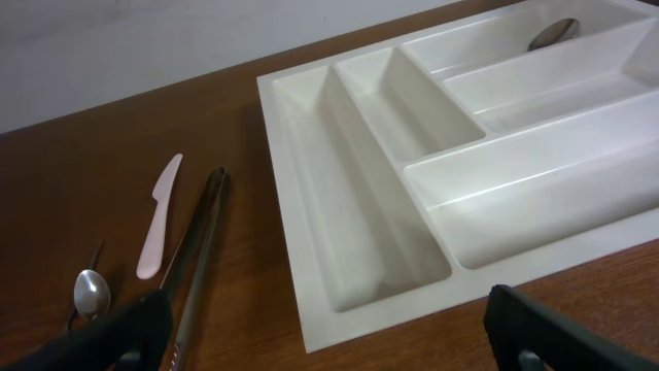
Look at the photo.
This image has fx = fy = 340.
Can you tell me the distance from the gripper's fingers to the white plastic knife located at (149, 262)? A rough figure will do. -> Measured at the fingertips, my distance to the white plastic knife located at (149, 262) is 26 cm.
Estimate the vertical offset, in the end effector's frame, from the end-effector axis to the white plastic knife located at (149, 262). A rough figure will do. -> The up/down move of the end effector in its own frame that lines it up with the white plastic knife located at (149, 262) is 12 cm down.
